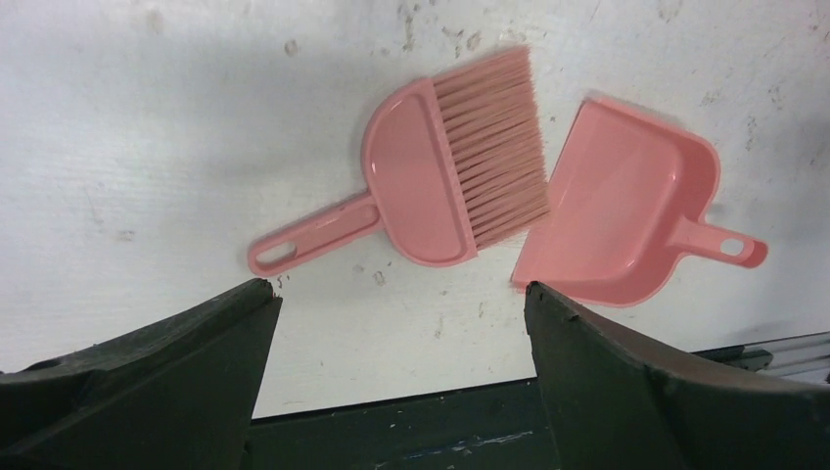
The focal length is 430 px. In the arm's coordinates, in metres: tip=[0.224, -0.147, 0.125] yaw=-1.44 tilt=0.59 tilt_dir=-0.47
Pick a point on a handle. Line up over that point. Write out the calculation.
Handle: pixel (344, 222)
Spot straight below the gripper: (337, 196)
Gap right in the picture ≈ 0.003 m
Gap up in the picture ≈ -0.018 m
Picture right, in the arm's axes = (cos(yaw), sin(yaw)) = (cos(-1.44), sin(-1.44)) = (0.130, -0.991)
Picture up, in the arm's axes = (-sin(yaw), cos(yaw)) = (0.991, 0.130)
Move = gap right · picture right + gap up · picture up = 0.003 · (0.130, -0.991) + (-0.018) · (0.991, 0.130) = (-0.017, -0.005) m
Target = tip + move = (0.224, -0.147) + (-0.017, -0.005) = (0.207, -0.152) m
Distance to move = √((-0.017)² + (-0.005)²) = 0.018 m
Lined up to begin with (within 0.02 m)? 0.018 < 0.02, so yes
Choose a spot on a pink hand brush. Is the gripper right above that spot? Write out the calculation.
Pink hand brush: pixel (453, 162)
Spot straight below the gripper: (337, 196)
Gap right in the picture ≈ 0.073 m
Gap up in the picture ≈ 0.015 m
Picture right, in the arm's axes = (cos(yaw), sin(yaw)) = (cos(-1.44), sin(-1.44)) = (0.130, -0.991)
Picture up, in the arm's axes = (-sin(yaw), cos(yaw)) = (0.991, 0.130)
Move = gap right · picture right + gap up · picture up = 0.073 · (0.130, -0.991) + 0.015 · (0.991, 0.130) = (0.024, -0.070) m
Target = tip + move = (0.224, -0.147) + (0.024, -0.070) = (0.248, -0.217) m
Distance to move = √(0.024² + (-0.070)²) = 0.074 m
Lined up (within 0.02 m)? 0.074 ≥ 0.02, so no
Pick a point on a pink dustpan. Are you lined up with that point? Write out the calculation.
Pink dustpan: pixel (632, 186)
Spot straight below the gripper: (337, 196)
Gap right in the picture ≈ 0.229 m
Gap up in the picture ≈ -0.017 m (measured in the arm's xy plane; from this camera angle, the point appears above the landing spot)
Picture right, in the arm's axes = (cos(yaw), sin(yaw)) = (cos(-1.44), sin(-1.44)) = (0.130, -0.991)
Picture up, in the arm's axes = (-sin(yaw), cos(yaw)) = (0.991, 0.130)
Move = gap right · picture right + gap up · picture up = 0.229 · (0.130, -0.991) + (-0.017) · (0.991, 0.130) = (0.013, -0.229) m
Target = tip + move = (0.224, -0.147) + (0.013, -0.229) = (0.237, -0.376) m
Distance to move = √(0.013² + (-0.229)²) = 0.229 m
Lined up (within 0.02 m)? 0.229 ≥ 0.02, so no
